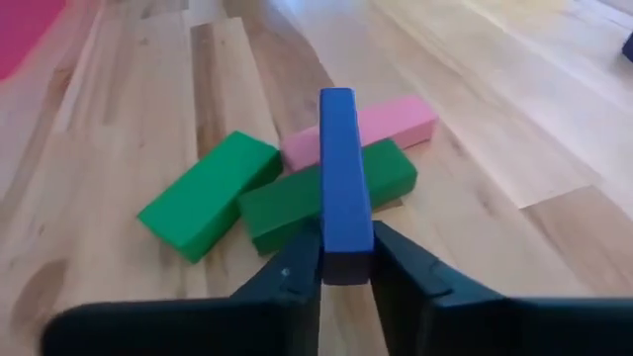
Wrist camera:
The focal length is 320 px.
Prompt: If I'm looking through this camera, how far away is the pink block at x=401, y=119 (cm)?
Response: 16 cm

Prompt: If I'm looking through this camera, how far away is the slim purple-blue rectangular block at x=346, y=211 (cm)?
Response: 10 cm

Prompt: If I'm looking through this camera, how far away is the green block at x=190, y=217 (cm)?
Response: 13 cm

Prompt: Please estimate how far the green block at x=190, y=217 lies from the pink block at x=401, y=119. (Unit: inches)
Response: 4 in

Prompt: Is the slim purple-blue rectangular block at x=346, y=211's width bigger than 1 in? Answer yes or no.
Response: no

